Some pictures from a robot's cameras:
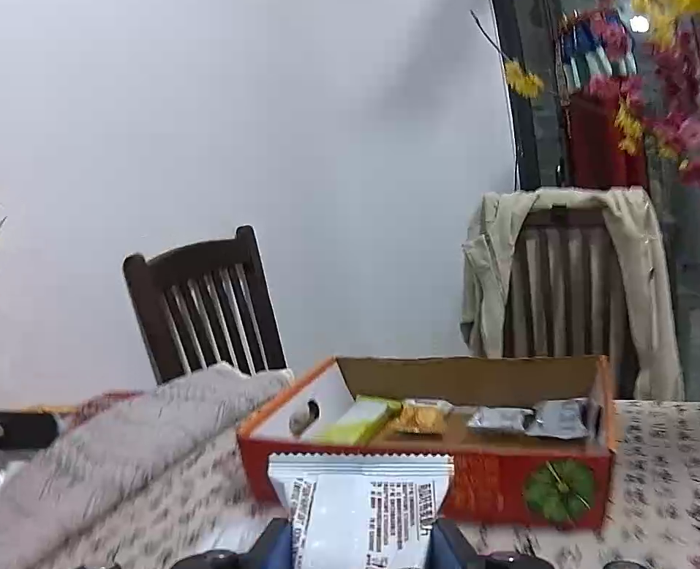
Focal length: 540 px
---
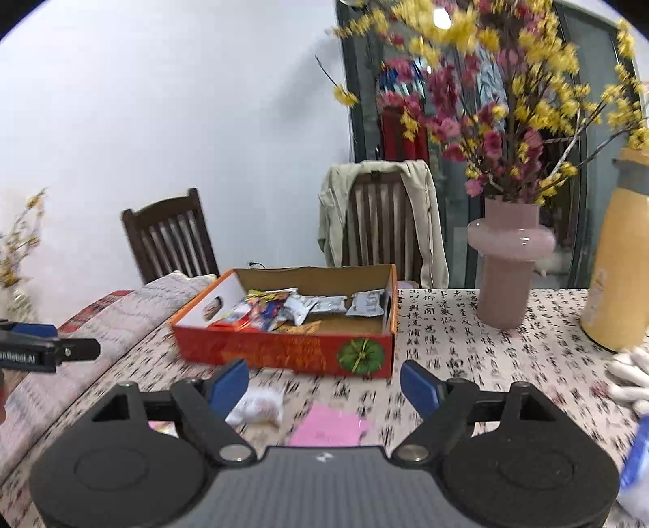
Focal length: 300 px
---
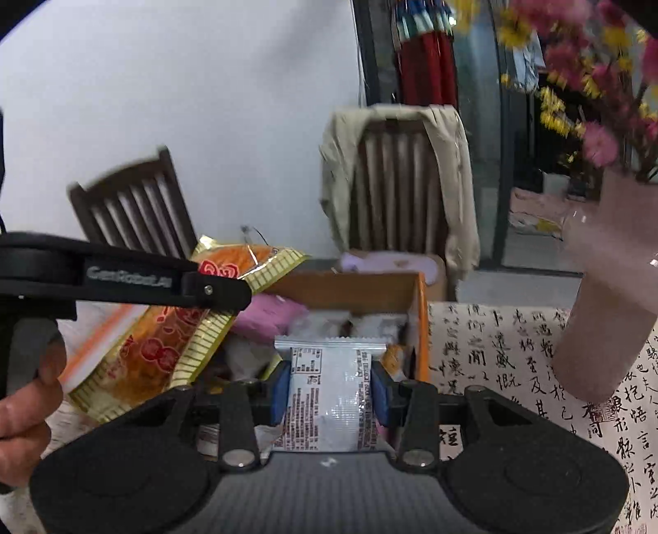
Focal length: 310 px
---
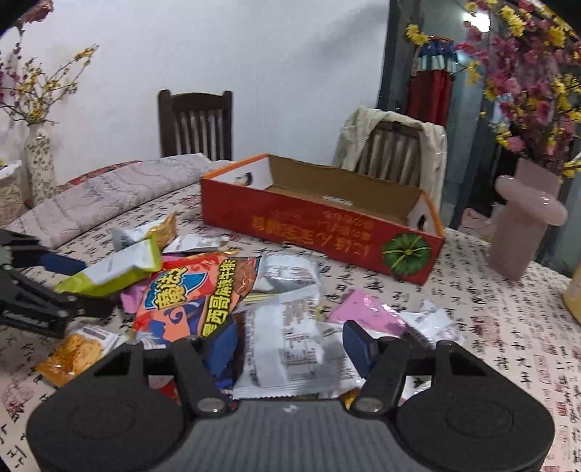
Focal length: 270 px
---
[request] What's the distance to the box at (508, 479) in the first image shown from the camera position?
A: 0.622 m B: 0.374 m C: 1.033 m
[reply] B: 0.374 m
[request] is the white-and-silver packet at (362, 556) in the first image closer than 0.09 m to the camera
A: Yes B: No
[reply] B: No
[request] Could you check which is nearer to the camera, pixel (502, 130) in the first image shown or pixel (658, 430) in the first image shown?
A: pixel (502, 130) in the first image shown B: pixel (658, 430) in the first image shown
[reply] B: pixel (658, 430) in the first image shown
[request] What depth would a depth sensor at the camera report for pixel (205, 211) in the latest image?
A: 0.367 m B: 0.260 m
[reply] A: 0.367 m
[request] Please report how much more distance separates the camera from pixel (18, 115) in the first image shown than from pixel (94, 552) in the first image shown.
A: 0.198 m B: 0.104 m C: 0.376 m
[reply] C: 0.376 m
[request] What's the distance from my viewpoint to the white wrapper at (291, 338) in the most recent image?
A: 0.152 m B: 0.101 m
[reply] A: 0.152 m
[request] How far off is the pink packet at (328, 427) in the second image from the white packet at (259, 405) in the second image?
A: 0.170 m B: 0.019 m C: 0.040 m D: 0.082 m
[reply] D: 0.082 m
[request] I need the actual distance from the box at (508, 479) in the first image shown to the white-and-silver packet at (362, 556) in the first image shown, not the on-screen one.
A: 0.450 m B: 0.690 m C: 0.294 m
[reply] C: 0.294 m
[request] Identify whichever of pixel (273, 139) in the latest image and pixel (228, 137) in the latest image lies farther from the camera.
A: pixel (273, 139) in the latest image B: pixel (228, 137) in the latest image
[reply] A: pixel (273, 139) in the latest image
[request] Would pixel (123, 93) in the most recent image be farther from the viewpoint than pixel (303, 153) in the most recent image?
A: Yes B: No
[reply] B: No
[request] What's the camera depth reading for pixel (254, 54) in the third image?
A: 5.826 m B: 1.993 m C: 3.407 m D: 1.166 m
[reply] D: 1.166 m
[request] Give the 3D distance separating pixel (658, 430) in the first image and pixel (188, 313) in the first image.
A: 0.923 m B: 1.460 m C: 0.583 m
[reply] A: 0.923 m
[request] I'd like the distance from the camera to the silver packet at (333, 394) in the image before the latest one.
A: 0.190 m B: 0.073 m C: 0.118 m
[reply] C: 0.118 m
